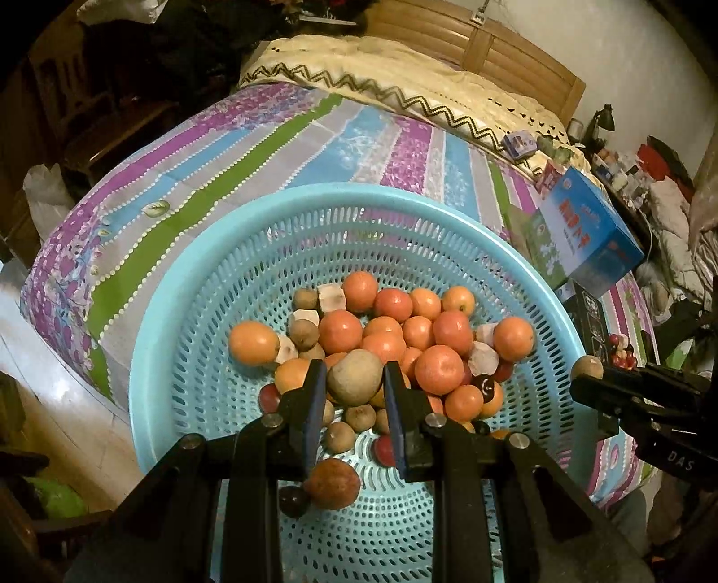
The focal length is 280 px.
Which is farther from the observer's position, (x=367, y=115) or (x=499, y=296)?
(x=367, y=115)

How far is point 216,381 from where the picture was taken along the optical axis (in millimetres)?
172

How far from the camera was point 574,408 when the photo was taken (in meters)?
0.17

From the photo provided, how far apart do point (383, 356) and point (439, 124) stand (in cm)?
71.6

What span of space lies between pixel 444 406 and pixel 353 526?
0.13 metres

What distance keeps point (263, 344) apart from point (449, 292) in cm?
18.8

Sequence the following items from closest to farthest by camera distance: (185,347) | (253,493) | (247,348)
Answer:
(253,493) < (185,347) < (247,348)

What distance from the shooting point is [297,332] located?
0.717 feet

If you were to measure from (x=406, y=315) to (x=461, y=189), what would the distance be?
0.35 meters

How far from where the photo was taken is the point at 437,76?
78.7 cm

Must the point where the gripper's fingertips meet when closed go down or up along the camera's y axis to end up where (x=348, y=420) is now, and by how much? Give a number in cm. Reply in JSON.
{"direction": "down", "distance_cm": 6.4}

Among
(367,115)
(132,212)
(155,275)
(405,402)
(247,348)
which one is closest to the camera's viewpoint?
(405,402)

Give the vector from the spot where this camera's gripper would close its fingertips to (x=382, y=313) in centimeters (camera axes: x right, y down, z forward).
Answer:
(2.4, -2.0, 13.9)

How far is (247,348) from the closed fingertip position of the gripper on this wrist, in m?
0.10

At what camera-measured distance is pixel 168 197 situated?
29.7 centimetres

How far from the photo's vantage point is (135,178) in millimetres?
303

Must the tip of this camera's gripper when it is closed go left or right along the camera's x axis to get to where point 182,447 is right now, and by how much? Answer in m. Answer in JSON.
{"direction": "left", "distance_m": 0.051}

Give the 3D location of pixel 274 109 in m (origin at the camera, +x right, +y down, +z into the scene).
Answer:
(-0.190, -0.431, 0.498)

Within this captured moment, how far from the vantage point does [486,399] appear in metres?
0.22

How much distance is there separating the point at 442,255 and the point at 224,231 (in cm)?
21.4

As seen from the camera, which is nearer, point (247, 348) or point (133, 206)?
point (247, 348)

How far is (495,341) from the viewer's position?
238mm

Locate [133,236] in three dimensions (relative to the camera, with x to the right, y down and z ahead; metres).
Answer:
(-0.274, -0.076, 0.248)

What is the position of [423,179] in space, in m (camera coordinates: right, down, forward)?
(0.120, -0.220, 0.466)

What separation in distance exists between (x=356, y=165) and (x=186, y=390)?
42.0 centimetres

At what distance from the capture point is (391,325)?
25.0 cm

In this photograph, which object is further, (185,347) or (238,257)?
(238,257)
